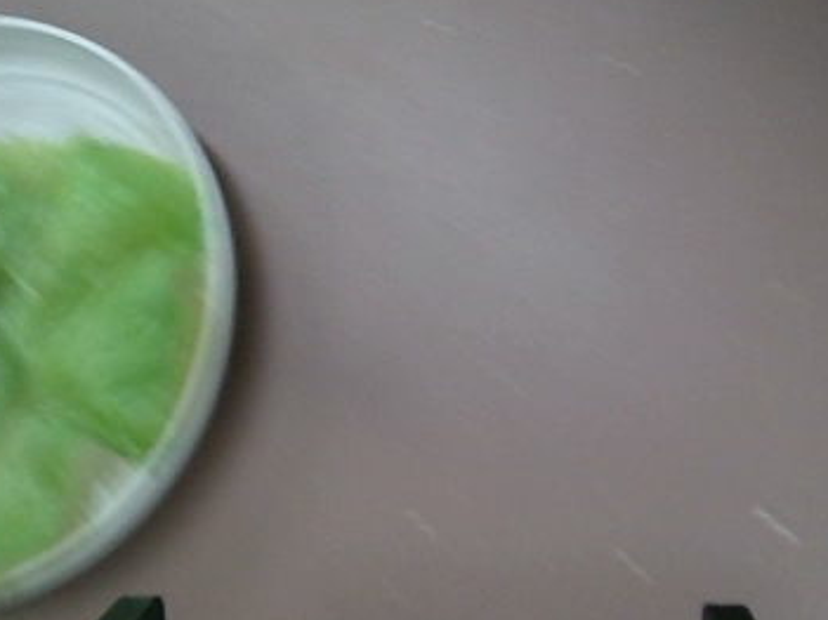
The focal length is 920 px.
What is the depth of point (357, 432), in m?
0.305
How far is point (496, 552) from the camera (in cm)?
29.2
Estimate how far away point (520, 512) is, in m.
0.293
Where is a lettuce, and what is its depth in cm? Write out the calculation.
Pixel: (20, 321)
Endpoints: (9, 141), (26, 558)
Size in the image = sqrt((26 - 9)**2 + (558 - 141)**2) = 417 px
Real size ~ 14.0 cm
Distance = focal length * real size / size in the image = 920 * 14.0 / 417 = 30.9 cm
